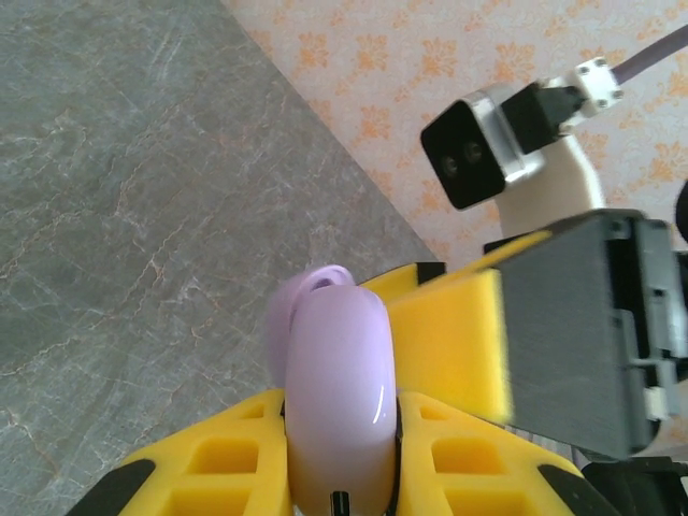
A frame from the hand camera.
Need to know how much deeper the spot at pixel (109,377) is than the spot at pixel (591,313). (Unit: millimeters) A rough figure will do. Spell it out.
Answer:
one hundred forty-one millimetres
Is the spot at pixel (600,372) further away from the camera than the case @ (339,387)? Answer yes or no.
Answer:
yes
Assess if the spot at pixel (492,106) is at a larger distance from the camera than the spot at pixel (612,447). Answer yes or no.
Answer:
yes
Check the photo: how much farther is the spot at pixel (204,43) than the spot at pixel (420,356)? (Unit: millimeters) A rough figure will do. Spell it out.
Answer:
three hundred ninety-six millimetres
